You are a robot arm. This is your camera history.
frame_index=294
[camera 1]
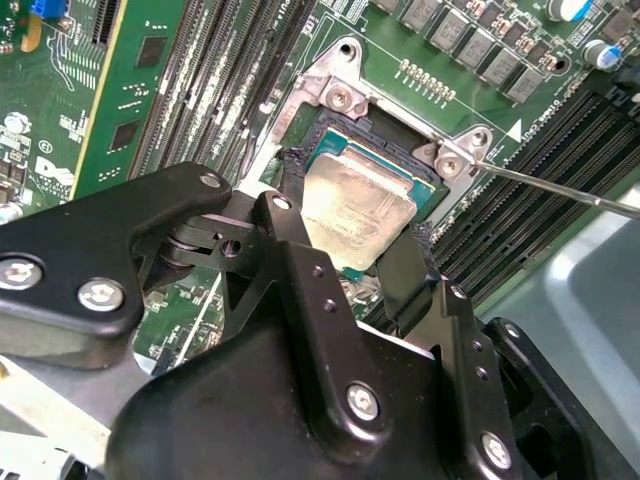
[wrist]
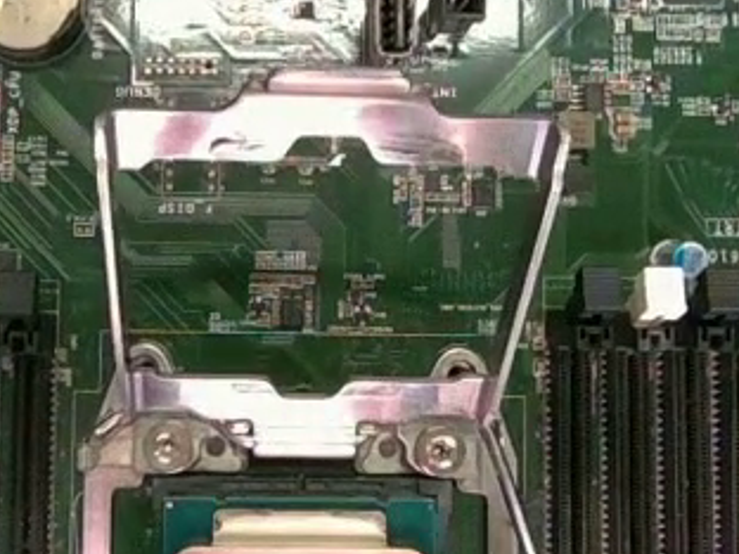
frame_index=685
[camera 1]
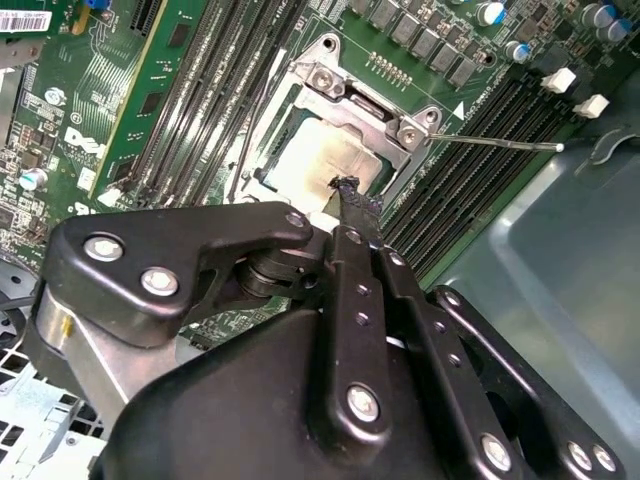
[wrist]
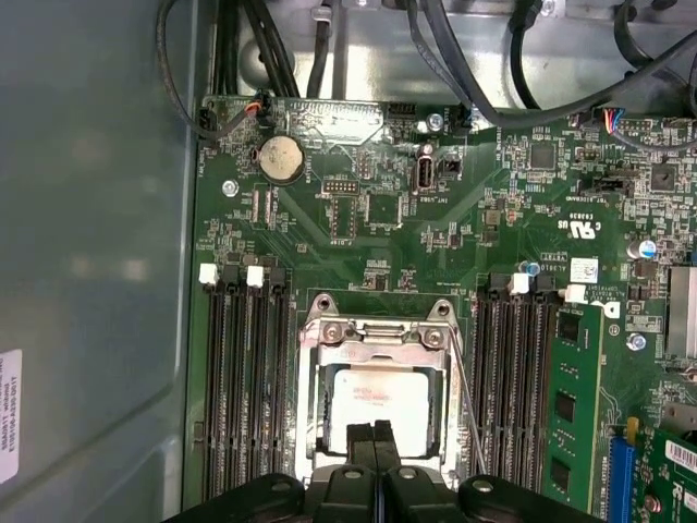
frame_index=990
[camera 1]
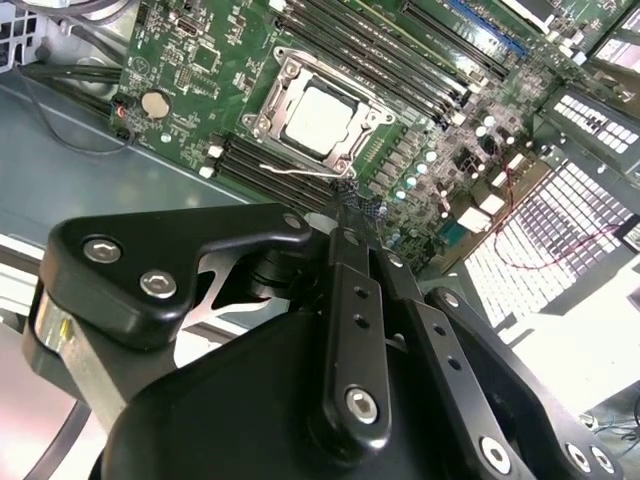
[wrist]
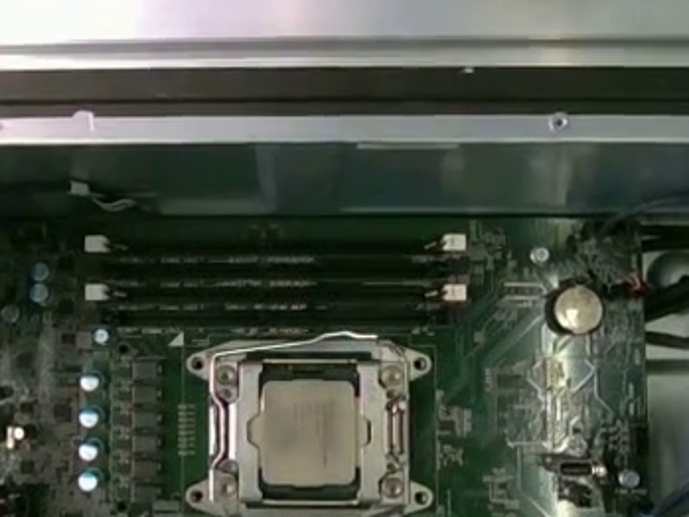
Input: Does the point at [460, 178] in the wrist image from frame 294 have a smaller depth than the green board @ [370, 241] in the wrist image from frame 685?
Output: yes
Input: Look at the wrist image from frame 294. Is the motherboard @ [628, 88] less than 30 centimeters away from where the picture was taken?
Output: yes
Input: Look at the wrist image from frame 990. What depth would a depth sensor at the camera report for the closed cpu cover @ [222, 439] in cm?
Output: 31.9
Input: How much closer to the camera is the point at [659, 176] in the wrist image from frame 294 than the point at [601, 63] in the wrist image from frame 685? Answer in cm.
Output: 3.7
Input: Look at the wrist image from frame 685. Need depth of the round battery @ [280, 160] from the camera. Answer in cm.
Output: 19.7
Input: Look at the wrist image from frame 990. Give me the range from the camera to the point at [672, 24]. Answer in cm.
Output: 38.4
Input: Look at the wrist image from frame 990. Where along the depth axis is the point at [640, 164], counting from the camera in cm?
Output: 26.4
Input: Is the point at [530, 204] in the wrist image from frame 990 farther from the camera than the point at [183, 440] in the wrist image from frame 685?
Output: yes
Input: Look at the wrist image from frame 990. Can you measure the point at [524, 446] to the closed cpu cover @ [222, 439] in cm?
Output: 12.7
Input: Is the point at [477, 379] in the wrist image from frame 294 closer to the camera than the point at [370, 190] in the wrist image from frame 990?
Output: yes
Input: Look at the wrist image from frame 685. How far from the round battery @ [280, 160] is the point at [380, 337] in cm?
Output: 9.2
